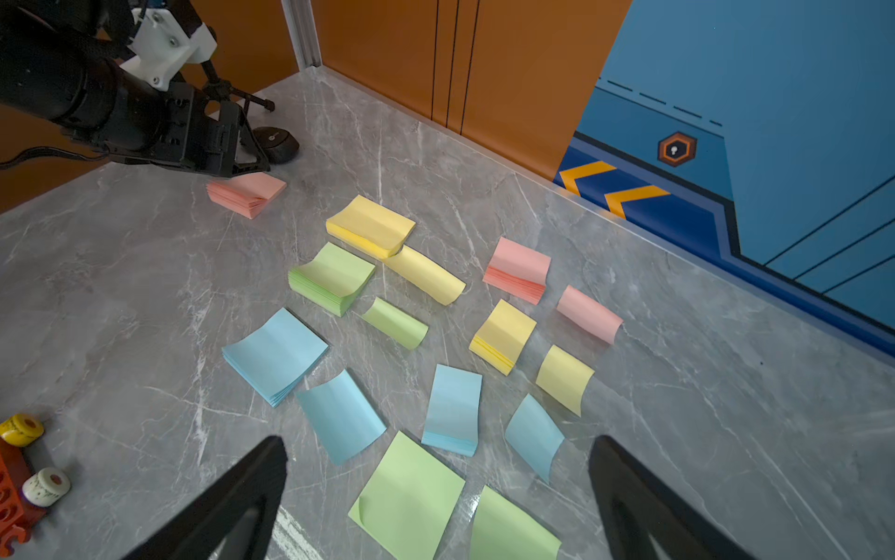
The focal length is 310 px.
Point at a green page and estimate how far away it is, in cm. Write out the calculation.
Pixel: (402, 508)
Opposite edges: (370, 478), (446, 525)
Apparent size = √((446 − 370)² + (525 − 478)²) = 89 px
True size ≈ 7.7 cm
Depth = focal length × true size ÷ apparent size = 310 × 7.7 ÷ 89 = 26.8 cm
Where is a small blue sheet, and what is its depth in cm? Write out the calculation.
Pixel: (452, 416)
Opposite edges: (428, 405), (477, 415)
Apparent size = √((477 − 428)² + (415 − 405)²) = 50 px
True size ≈ 5.1 cm
Depth = focal length × true size ÷ apparent size = 310 × 5.1 ÷ 50 = 31.6 cm
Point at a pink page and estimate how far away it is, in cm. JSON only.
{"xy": [579, 308], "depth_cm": 40.2}
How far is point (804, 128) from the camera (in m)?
0.349
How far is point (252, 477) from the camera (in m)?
0.080
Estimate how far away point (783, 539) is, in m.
0.295
